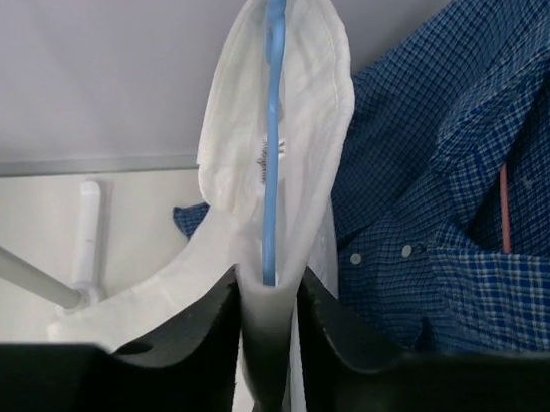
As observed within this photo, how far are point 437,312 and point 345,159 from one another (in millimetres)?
264

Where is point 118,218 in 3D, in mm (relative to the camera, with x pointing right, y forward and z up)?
(-235, 591, -18)

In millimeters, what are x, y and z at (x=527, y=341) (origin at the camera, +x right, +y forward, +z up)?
(122, 185, -65)

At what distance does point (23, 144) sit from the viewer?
60.3 cm

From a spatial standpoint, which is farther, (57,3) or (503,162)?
(57,3)

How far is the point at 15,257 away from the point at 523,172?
42.5 centimetres

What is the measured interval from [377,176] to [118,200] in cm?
38.5

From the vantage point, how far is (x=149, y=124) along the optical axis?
57.8 centimetres

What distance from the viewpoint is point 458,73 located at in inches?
13.51

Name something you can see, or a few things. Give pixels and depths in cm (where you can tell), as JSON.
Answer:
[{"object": "hanger", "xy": [274, 123]}, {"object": "blue checked shirt", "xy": [460, 172], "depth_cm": 28.0}]

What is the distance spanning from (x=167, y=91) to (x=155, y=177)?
15.5 cm

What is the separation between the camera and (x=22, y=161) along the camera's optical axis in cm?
64.0

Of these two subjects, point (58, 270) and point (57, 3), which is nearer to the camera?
point (57, 3)

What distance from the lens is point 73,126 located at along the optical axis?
0.571 m

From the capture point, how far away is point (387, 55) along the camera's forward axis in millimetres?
409

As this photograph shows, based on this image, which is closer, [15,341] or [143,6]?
[143,6]

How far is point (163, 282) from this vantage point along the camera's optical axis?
547 millimetres

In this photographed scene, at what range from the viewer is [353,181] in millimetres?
526
